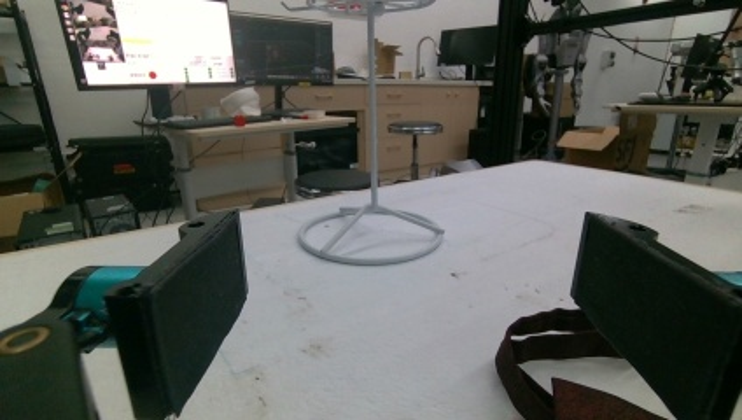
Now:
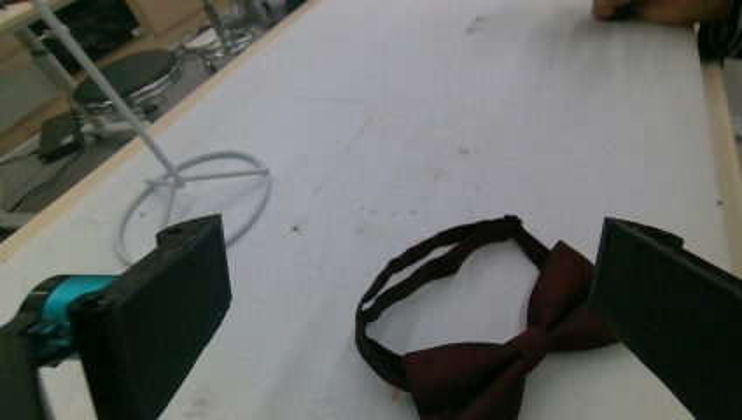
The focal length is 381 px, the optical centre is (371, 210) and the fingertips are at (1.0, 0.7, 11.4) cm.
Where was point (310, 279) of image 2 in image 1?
[456, 310]
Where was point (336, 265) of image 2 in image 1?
[487, 310]
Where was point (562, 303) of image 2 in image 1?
out of view
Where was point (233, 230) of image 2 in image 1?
[393, 256]
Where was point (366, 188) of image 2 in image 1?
[535, 272]
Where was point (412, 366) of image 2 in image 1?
[564, 407]
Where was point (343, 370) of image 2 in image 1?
[468, 387]
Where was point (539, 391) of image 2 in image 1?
out of view
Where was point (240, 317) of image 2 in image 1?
[379, 310]
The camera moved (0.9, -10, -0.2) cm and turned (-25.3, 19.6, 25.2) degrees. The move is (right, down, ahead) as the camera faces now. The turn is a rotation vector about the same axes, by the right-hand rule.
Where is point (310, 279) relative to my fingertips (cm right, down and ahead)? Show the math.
Same point in image 1: (456, 310)
Lens distortion: small
Corrected for the turn = (456, 310) rotated by (25.3, -19.6, -25.2) degrees = (323, 126)
Parallax in y = 126 - 279 = -153 px
Pixels from centre = 126 - 210 = -84 px
Depth = (focal length * move down - pixels from centre * move ahead) / parallax = (381 * (-10) - (-84) * (-0.2)) / (-153) = (-3810 - 16.8) / (-153) = -3826.8 / (-153) = 25.0 cm
Right of the camera = (x - centre x) * depth / focal length = (310 - 371) * 25.0 / 381 = -4.0 cm
Down from the camera = (y - centre y) * depth / focal length = (279 - 210) * 25.0 / 381 = 4.5 cm
From the fingertips = (right, down, depth) - fingertips = (-4.0, 4.5, 25.0) - (1.0, 0.7, 11.4) = (-5.0, 3.8, 13.6) cm
If I closed now, would that point be between the fingertips? no
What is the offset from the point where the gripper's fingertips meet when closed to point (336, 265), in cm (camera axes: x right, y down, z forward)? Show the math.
Same point in image 1: (487, 310)
Lens distortion: small
Corrected for the turn = (487, 310) rotated by (25.3, -19.6, -25.2) degrees = (349, 113)
Parallax in y = 113 - 265 = -152 px
Pixels from centre = 113 - 210 = -97 px
Depth = (focal length * move down - pixels from centre * move ahead) / parallax = (381 * (-10) - (-97) * (-0.2)) / (-152) = (-3810 - 19.4) / (-152) = -3829.4 / (-152) = 25.2 cm
Right of the camera = (x - centre x) * depth / focal length = (336 - 371) * 25.2 / 381 = -2.3 cm
Down from the camera = (y - centre y) * depth / focal length = (265 - 210) * 25.2 / 381 = 3.6 cm
From the fingertips = (right, down, depth) - fingertips = (-2.3, 3.6, 25.2) - (1.0, 0.7, 11.4) = (-3.3, 2.9, 13.8) cm
If I closed now, would that point be between the fingertips? no
